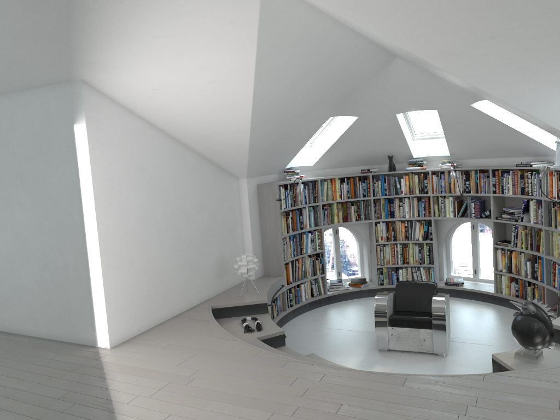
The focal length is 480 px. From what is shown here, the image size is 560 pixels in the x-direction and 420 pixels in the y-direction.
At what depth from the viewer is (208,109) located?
15.9 ft

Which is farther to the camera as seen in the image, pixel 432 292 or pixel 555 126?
pixel 432 292

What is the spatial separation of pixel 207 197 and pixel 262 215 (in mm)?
1149

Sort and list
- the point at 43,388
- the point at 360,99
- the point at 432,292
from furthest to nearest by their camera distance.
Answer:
1. the point at 360,99
2. the point at 432,292
3. the point at 43,388

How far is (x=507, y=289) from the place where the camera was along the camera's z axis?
7.09 m

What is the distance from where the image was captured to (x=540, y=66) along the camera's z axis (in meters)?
3.52

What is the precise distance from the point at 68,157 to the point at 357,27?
3.01m

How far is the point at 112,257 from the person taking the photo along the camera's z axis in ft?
15.8

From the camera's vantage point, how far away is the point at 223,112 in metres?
4.89

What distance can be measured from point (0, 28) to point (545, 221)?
6.37m

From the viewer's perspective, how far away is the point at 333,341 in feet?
20.7

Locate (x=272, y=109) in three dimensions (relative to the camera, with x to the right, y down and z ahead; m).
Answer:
(-0.08, -0.90, 5.07)

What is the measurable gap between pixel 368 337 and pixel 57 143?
4403 millimetres

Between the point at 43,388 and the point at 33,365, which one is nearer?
the point at 43,388

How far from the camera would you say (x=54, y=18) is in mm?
3639

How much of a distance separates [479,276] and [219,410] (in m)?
17.9

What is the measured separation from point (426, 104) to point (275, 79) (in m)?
3.05

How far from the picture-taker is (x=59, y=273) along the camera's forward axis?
196 inches

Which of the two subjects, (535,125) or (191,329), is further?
(535,125)

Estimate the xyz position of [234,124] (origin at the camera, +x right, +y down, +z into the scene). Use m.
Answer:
(-0.48, -0.75, 5.13)

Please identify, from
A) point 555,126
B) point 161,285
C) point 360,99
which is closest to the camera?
point 555,126

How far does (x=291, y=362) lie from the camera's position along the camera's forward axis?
4.13 m

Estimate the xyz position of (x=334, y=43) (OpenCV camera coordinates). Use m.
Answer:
(0.50, -1.41, 4.50)
